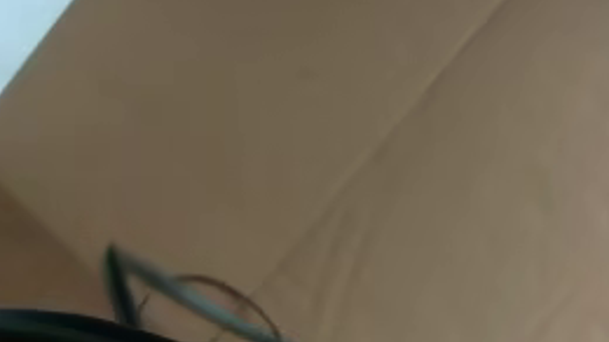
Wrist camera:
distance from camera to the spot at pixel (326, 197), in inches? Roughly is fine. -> 37
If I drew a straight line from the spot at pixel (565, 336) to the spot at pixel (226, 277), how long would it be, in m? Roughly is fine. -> 0.43
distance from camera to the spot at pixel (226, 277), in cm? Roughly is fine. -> 97
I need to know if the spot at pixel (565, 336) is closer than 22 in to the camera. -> No.
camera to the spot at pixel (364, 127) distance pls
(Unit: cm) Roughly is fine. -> 93
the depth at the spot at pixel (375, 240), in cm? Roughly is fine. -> 93
